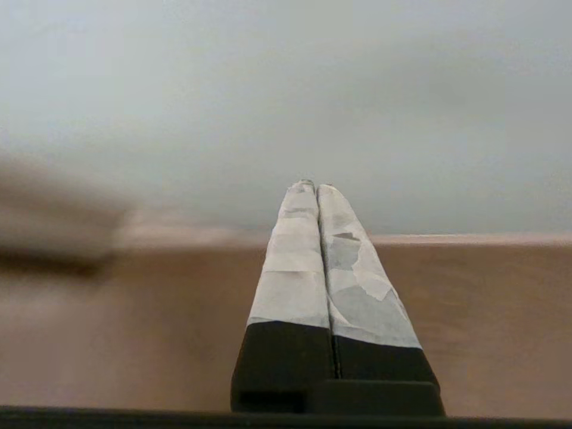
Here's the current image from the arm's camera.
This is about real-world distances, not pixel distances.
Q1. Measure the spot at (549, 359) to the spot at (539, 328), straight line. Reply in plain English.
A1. roughly 2.3 in

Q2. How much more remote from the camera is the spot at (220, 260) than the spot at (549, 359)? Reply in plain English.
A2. My estimate is 12.0 in.

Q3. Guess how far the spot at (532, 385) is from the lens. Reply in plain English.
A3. About 29.4 in from the camera.

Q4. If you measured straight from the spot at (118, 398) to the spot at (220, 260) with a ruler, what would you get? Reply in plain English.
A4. roughly 18.9 in

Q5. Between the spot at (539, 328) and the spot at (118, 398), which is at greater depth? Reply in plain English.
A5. the spot at (118, 398)

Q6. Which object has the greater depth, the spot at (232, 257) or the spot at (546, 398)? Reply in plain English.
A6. The spot at (232, 257), it's more distant.

